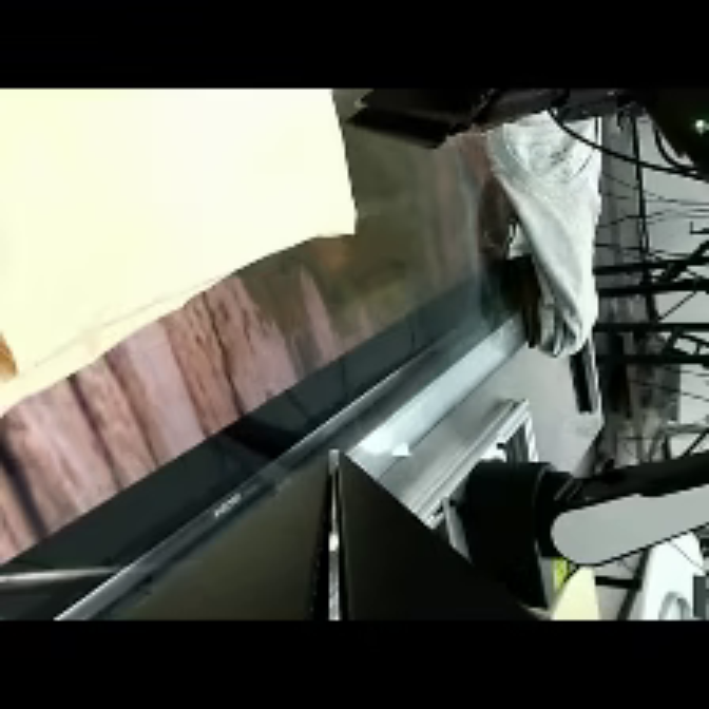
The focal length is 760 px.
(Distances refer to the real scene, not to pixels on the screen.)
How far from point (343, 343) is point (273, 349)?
0.095 m

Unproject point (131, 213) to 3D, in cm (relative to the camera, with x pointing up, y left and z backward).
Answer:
(8.9, 11.6, -44.1)

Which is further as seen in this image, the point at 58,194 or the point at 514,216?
the point at 514,216

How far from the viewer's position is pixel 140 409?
1.501ft

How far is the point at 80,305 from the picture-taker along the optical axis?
414 millimetres

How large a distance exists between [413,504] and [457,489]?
0.060 metres

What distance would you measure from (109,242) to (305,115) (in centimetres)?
19.9

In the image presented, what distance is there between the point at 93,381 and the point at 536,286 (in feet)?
2.069

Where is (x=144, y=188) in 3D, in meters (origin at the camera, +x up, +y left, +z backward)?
(0.105, 0.109, -0.446)

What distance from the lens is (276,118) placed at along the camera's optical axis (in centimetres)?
52.9

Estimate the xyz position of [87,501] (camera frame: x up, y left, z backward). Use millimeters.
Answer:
(-75, 136, -424)

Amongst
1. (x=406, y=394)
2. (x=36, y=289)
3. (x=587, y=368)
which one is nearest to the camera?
(x=36, y=289)

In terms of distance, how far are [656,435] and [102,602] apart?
3520 millimetres

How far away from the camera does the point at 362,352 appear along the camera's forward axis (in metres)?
0.666

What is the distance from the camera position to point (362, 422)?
649 millimetres

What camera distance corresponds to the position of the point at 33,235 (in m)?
0.387

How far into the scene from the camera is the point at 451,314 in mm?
801

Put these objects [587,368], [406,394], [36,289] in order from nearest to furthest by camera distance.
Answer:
[36,289] → [406,394] → [587,368]

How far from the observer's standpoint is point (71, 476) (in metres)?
0.415

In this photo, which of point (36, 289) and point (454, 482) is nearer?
point (36, 289)

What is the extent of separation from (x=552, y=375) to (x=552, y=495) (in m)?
0.355

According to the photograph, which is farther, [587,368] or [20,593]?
[587,368]

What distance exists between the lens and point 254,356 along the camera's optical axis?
54.4 centimetres
